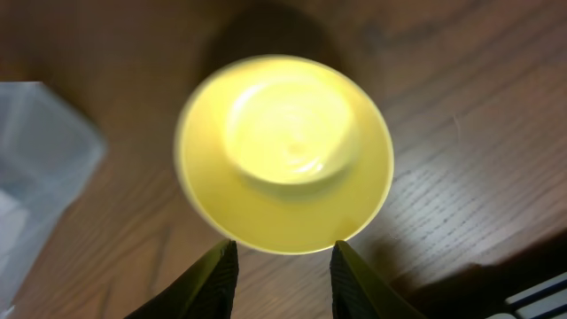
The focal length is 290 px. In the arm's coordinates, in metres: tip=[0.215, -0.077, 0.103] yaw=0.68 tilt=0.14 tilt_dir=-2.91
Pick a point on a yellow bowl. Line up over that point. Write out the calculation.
Yellow bowl: pixel (283, 151)
Going straight down, the gripper lands at: (301, 150)
Offset right in the image ≈ -0.013 m
Offset up in the image ≈ -0.001 m
Image right, in the arm's axes = (cos(yaw), sin(yaw)) = (cos(0.68), sin(0.68)) = (0.778, 0.629)
Image up, in the arm's axes = (-sin(yaw), cos(yaw)) = (-0.629, 0.778)
Move = offset right × image right + offset up × image up = -0.013 × (0.778, 0.629) + (-0.001) × (-0.629, 0.778) = (-0.009, -0.009) m
New position = tip + move = (0.215, -0.077) + (-0.009, -0.009) = (0.206, -0.086) m
Distance to move = √((-0.009)² + (-0.009)²) = 0.013 m
Lined up before moving (within 0.02 m)? 0.013 < 0.02, so yes
